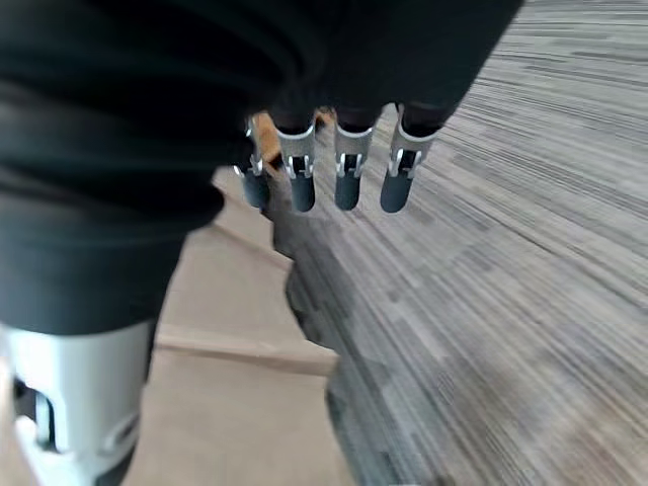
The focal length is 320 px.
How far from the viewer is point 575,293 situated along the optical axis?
1.578 feet

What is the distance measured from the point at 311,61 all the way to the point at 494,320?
57.6 centimetres

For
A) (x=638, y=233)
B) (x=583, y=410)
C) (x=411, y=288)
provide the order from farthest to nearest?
(x=411, y=288) > (x=638, y=233) > (x=583, y=410)

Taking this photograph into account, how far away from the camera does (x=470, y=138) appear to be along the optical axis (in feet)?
2.770

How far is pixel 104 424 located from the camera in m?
0.062

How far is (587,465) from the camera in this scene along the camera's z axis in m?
0.369

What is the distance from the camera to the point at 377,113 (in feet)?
0.405

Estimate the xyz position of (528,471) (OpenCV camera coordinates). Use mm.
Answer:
(275, 267, 400)

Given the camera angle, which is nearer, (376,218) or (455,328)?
(455,328)

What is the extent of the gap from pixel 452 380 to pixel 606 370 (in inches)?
7.64

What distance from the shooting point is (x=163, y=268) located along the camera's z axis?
0.064m

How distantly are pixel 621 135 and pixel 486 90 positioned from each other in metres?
0.436

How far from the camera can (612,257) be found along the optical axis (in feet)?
1.566

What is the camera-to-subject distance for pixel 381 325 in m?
0.661

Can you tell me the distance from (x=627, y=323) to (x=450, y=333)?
0.229 metres

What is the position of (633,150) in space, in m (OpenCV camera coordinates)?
(0.568, -0.189, 0.552)

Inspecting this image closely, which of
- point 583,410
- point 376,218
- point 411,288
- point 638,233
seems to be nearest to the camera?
point 583,410

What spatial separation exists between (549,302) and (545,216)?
180mm

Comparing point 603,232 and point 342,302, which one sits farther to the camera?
point 342,302

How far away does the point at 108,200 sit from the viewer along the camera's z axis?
52 mm

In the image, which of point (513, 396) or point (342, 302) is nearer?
point (513, 396)

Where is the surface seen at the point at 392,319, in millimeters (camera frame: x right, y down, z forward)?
(171, 125, 654)
